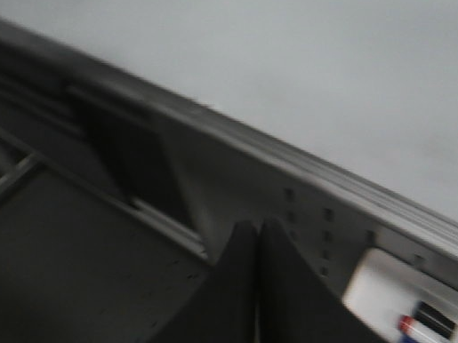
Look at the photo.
Q1. how much do we shift the wrist sideways to center the fingers on the grey ledge @ (267, 148)
Give it in m.
A1. 0.005 m right

Q2. I need the approach-axis distance from the fingertips to the grey ledge @ (267, 148).
a. 0.072 m
b. 0.049 m
c. 0.105 m
d. 0.153 m
A2. d

